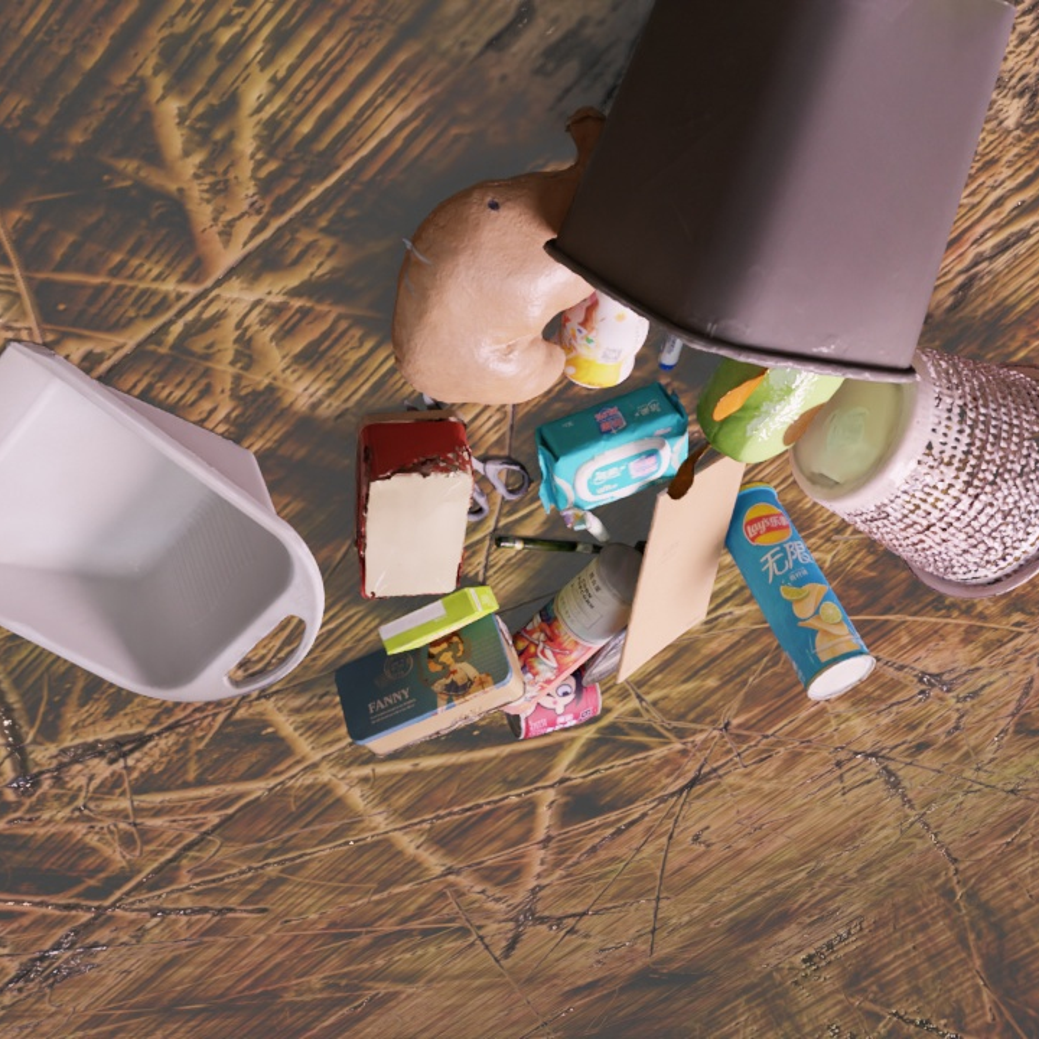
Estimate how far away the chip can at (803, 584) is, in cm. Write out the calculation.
Edges: (739, 492), (853, 687)
True span across the view ≈ 21.4 cm
Apparent span = sqrt((853 - 739)^2 + (687 - 492)^2) = 226 px
Focal length ≈ 1320 px
Depth = focal length * true span / apparent span = 1320 * 21.4 / 226 = 125.0 cm
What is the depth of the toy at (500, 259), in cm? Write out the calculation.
Edges: (571, 116), (556, 383)
True span across the view ≈ 17.7 cm
Apparent span = sqrt((571 - 556)^2 + (383 - 116)^2) = 267 px
Depth = focal length * true span / apparent span = 1320 * 17.7 / 267 = 87.5 cm
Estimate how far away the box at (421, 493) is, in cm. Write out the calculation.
Edges: (414, 411), (414, 596)
True span across the view ≈ 14.6 cm
Apparent span = 596 - 411 = 185 px
Depth = focal length * true span / apparent span = 1320 * 14.6 / 185 = 104.2 cm
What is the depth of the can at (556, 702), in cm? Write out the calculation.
Edges: (514, 736), (599, 688)
True span across the view ≈ 10.4 cm
Apparent span = sqrt((599 - 514)^2 + (736 - 688)^2) = 98 px
Depth = focal length * true span / apparent span = 1320 * 10.4 / 98 = 140.1 cm
